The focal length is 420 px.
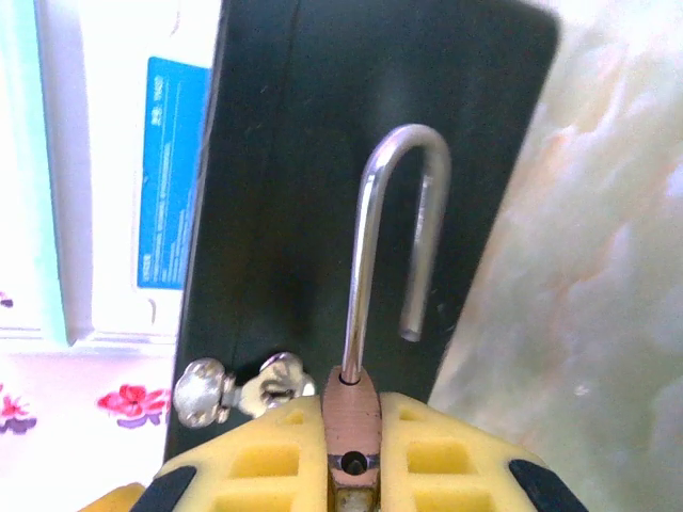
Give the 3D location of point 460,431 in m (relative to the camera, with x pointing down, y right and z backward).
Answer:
(0.031, 0.021, -0.073)

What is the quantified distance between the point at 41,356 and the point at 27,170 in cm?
67.9

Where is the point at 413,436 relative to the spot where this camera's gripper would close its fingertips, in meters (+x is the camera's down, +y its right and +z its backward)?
(-0.005, 0.010, 0.021)

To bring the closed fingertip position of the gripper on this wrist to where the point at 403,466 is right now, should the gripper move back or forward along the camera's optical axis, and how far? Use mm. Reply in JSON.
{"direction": "back", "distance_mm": 30}

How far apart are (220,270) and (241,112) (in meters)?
0.04

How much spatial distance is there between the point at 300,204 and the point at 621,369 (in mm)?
79

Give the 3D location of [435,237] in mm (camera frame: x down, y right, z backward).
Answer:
(-5, 25, -114)

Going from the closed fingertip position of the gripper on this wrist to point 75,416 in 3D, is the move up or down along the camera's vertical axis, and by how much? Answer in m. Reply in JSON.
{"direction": "down", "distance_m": 0.240}

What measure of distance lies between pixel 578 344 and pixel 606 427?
1.8cm

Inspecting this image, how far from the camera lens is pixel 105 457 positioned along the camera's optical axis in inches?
26.89

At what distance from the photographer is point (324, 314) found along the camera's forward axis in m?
0.11

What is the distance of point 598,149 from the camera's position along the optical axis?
0.10 metres

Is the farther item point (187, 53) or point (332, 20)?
point (187, 53)

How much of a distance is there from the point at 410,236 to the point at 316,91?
0.05 meters

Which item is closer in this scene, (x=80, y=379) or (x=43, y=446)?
(x=43, y=446)

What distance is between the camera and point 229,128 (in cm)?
9.1

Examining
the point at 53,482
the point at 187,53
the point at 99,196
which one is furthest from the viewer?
the point at 53,482

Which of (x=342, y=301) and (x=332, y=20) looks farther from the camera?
(x=342, y=301)

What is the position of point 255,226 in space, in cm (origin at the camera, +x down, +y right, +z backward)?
(-0.7, -2.1, -9.9)

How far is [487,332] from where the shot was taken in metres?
0.12

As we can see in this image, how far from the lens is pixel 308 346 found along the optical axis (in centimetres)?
11.6

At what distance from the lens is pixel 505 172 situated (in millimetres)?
120

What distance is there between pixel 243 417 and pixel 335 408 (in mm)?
47

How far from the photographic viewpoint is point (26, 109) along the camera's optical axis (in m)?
0.22

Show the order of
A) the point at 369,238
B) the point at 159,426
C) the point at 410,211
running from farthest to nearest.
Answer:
the point at 159,426 → the point at 410,211 → the point at 369,238

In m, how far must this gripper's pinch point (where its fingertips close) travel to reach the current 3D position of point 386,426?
0.02

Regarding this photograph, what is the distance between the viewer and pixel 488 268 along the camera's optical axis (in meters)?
0.13
